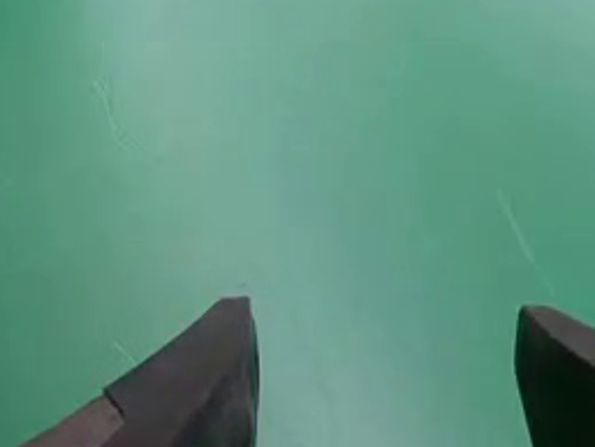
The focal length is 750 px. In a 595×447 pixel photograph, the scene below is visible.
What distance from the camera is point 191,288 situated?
18.5 cm

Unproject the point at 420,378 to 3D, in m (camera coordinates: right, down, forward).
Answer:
(0.028, 0.035, 0.169)

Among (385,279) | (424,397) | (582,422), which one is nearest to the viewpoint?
(582,422)

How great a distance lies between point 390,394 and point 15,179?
0.119 metres

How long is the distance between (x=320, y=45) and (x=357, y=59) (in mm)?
14

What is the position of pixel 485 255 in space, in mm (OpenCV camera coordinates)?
(49, 8, 192)

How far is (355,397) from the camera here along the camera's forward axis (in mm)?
166

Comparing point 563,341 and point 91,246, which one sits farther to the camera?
point 91,246

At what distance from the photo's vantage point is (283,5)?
26.6 centimetres

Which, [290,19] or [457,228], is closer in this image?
[457,228]

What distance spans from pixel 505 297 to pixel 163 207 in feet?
0.303

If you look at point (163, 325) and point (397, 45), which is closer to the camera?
point (163, 325)

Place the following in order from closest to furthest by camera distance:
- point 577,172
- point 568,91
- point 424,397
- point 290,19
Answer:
1. point 424,397
2. point 577,172
3. point 568,91
4. point 290,19

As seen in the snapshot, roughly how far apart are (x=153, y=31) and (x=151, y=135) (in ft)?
0.172

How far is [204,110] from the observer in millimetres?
229

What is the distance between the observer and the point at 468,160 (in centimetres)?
21.5

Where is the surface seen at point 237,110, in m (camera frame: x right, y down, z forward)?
(-0.018, -0.035, 0.229)

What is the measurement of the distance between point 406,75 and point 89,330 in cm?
12.8

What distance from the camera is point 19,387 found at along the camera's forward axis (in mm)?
168

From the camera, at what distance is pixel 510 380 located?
0.169 meters

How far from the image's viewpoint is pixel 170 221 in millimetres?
200

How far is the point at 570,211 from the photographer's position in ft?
0.662

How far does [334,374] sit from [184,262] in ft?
0.160
